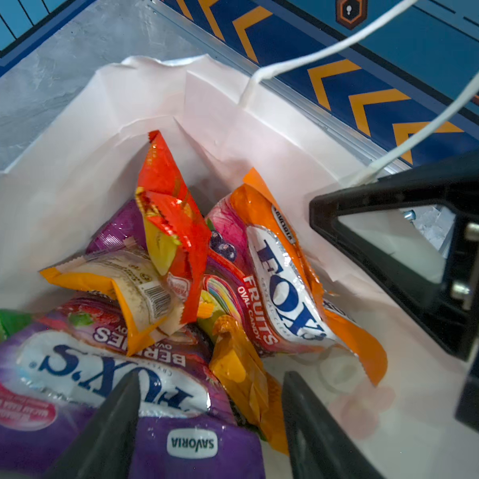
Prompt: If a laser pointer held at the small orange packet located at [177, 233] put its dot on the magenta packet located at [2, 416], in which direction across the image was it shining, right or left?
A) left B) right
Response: A

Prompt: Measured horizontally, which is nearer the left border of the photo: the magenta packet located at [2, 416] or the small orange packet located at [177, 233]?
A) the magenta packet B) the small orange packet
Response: A

